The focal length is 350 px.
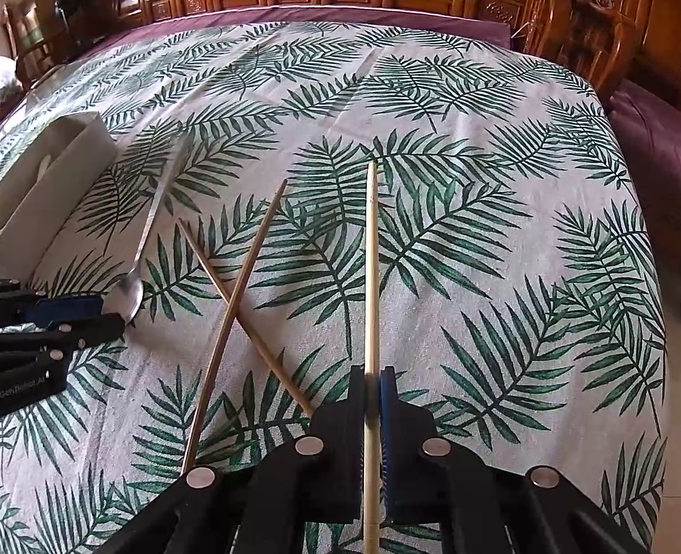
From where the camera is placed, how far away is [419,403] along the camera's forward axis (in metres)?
0.160

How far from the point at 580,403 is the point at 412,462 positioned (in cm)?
14.6

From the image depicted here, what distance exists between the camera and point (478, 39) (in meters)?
0.679

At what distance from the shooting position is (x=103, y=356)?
0.593ft

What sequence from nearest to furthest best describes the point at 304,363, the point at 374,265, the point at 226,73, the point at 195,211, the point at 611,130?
the point at 374,265 → the point at 304,363 → the point at 195,211 → the point at 611,130 → the point at 226,73

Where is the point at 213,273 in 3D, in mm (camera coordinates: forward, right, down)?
(205, -78, -3)

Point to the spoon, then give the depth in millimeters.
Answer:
[128,296], 203 millimeters

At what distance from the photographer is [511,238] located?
0.695 ft

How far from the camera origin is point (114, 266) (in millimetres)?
217

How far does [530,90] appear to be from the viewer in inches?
13.13

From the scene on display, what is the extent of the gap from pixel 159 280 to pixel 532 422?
0.238 metres

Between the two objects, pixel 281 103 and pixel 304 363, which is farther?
pixel 281 103

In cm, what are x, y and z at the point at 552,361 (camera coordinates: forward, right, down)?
(16.5, 11.8, 4.7)

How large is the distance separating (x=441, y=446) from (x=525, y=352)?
0.418 feet

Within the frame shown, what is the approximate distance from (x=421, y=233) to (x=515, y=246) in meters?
0.064

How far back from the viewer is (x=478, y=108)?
0.986ft

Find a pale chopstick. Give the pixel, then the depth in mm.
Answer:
(372,262), 152 mm

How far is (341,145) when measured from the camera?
26.8cm

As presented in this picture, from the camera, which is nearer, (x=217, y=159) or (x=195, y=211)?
(x=195, y=211)
